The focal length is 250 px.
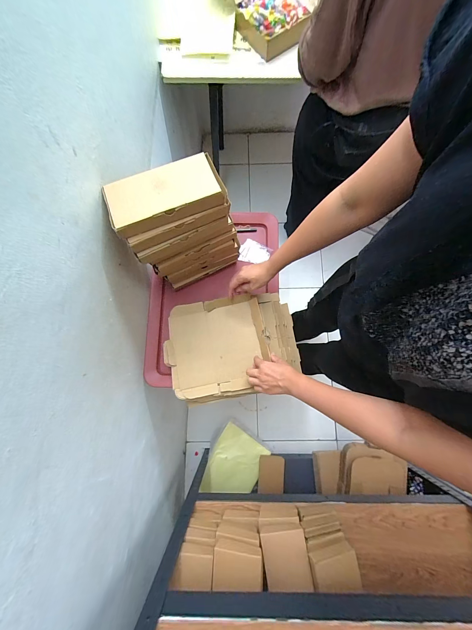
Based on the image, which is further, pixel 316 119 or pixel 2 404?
pixel 316 119

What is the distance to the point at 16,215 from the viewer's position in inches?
11.04

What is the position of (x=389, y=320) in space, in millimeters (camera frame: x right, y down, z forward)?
(203, 7, 324)

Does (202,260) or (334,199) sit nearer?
(334,199)

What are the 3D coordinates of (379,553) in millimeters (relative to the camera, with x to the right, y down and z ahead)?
(420, 699, 719)

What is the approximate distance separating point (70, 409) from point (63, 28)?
55.7 cm

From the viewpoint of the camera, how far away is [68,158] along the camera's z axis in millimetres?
362

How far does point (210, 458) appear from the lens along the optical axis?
1082mm

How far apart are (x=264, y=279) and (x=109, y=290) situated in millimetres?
331

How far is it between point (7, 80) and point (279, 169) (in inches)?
58.41

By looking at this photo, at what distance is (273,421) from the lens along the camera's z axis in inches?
49.69

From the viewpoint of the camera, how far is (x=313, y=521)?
2.171 ft

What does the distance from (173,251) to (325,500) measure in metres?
0.850

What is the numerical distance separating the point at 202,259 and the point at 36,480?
490 millimetres

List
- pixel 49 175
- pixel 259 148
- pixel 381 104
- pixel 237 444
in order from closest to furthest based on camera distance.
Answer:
pixel 49 175
pixel 381 104
pixel 237 444
pixel 259 148

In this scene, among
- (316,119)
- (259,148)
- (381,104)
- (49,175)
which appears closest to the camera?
(49,175)

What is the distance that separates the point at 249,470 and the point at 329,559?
55.4 cm

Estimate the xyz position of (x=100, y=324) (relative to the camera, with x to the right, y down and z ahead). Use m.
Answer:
(-0.253, 0.017, 0.458)

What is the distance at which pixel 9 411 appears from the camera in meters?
0.276

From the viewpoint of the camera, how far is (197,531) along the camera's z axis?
24.97 inches

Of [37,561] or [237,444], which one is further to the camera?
[237,444]

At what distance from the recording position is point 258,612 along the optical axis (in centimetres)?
42.2

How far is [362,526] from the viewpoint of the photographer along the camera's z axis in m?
0.739
